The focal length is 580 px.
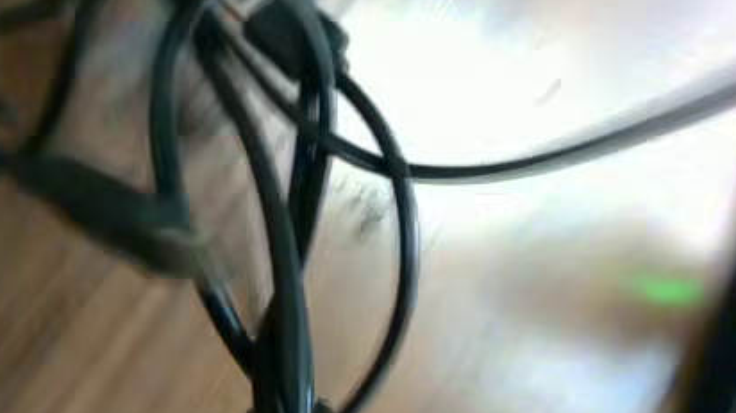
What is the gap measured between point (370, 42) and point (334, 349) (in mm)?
96

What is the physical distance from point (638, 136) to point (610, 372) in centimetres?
11.6

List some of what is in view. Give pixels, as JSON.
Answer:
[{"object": "cables", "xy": [274, 283]}]

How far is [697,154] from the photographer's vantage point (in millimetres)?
338

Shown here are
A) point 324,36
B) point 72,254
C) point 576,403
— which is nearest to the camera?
point 72,254

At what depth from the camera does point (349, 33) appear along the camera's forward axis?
0.176 m

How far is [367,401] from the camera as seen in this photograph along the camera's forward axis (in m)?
0.193

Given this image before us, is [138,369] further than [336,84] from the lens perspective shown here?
No

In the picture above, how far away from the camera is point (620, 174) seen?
286 mm

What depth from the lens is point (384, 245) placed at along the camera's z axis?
0.193m

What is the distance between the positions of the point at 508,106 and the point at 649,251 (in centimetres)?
13.7

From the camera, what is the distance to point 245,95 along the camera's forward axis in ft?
0.502

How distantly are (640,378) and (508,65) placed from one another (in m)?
0.194

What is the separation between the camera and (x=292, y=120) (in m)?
0.162

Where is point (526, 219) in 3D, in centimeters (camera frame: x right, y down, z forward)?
(6.3, 0.5, 24.1)

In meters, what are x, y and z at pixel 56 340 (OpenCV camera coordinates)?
(-0.073, 0.031, 0.128)

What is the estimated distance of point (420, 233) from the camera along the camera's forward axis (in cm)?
20.3

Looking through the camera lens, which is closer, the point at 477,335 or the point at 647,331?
the point at 477,335
